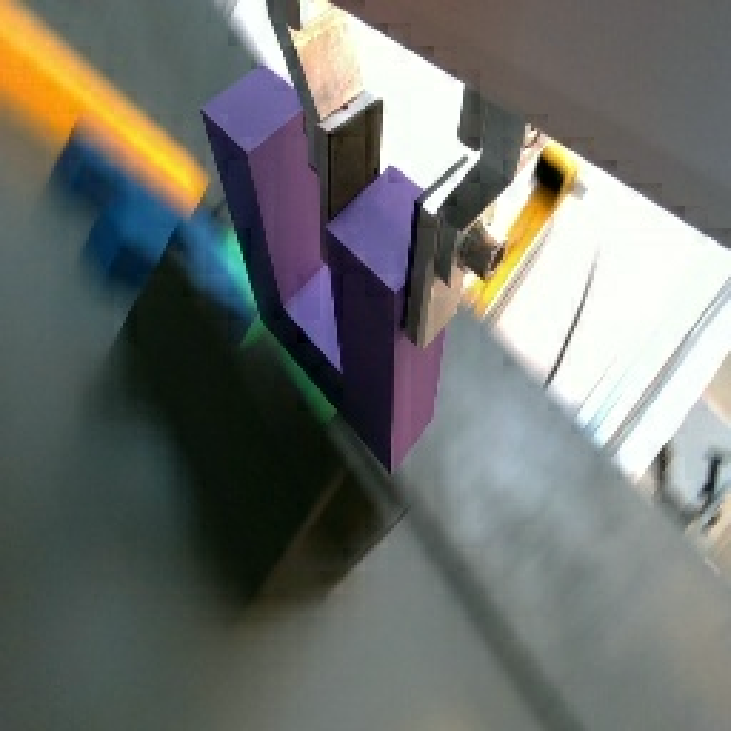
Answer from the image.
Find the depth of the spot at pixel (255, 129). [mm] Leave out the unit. 158
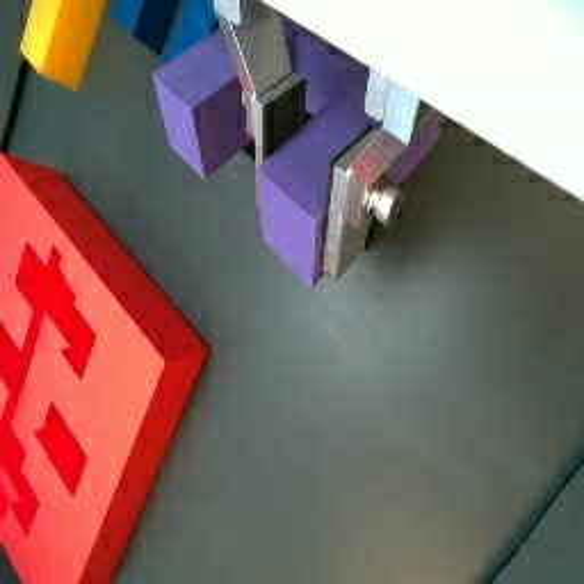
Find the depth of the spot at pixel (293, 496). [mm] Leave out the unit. 265
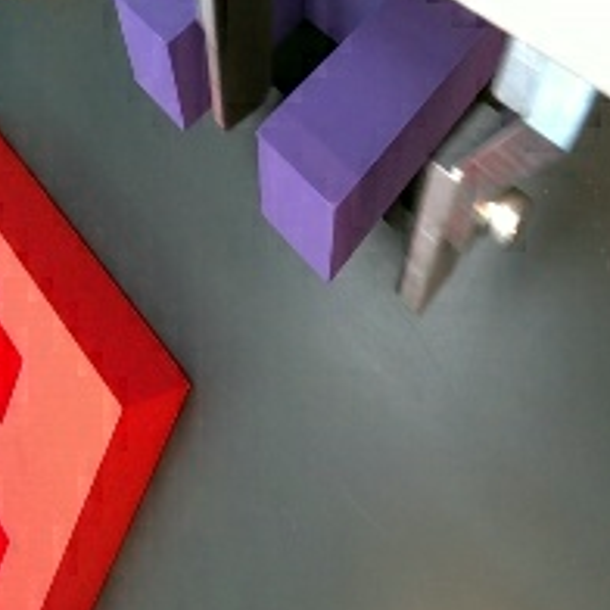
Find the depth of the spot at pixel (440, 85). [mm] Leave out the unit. 146
